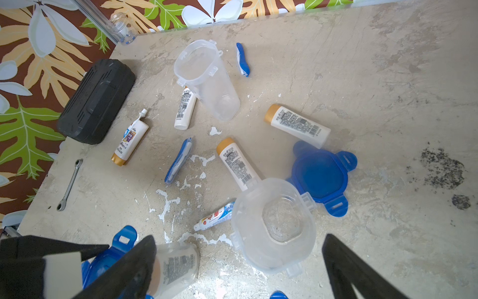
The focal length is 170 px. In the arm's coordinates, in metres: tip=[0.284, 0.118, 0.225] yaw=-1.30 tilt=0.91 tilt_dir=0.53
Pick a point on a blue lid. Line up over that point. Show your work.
Blue lid: pixel (92, 270)
Going straight down, the gripper lands at: (278, 233)
Offset right in the image ~ -0.204 m
Offset up in the image ~ -0.038 m
Image right, in the arm's axes = (cos(yaw), sin(yaw)) = (cos(-1.30), sin(-1.30)) = (0.267, -0.964)
Image up, in the arm's axes = (-sin(yaw), cos(yaw)) = (0.964, 0.267)
Move = offset right * image right + offset up * image up = -0.204 * (0.267, -0.964) + (-0.038) * (0.964, 0.267) = (-0.091, 0.187) m
Goal = tip + move = (0.284, 0.118) + (-0.091, 0.187) = (0.193, 0.305) m
Distance to move = sqrt((-0.091)**2 + 0.187**2) = 0.208 m
Lined up to begin with (within 0.02 m)? 0.208 >= 0.02, so no
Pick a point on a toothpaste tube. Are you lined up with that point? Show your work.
Toothpaste tube: pixel (221, 215)
Going straight down, the gripper lands at: (278, 233)
Offset right in the image ~ -0.098 m
Offset up in the image ~ 0.026 m
Image right, in the arm's axes = (cos(yaw), sin(yaw)) = (cos(-1.30), sin(-1.30)) = (0.267, -0.964)
Image up, in the arm's axes = (-sin(yaw), cos(yaw)) = (0.964, 0.267)
Move = offset right * image right + offset up * image up = -0.098 * (0.267, -0.964) + 0.026 * (0.964, 0.267) = (-0.001, 0.101) m
Goal = tip + move = (0.284, 0.118) + (-0.001, 0.101) = (0.283, 0.219) m
Distance to move = sqrt((-0.001)**2 + 0.101**2) = 0.101 m
Lined up (within 0.02 m)? 0.101 >= 0.02, so no
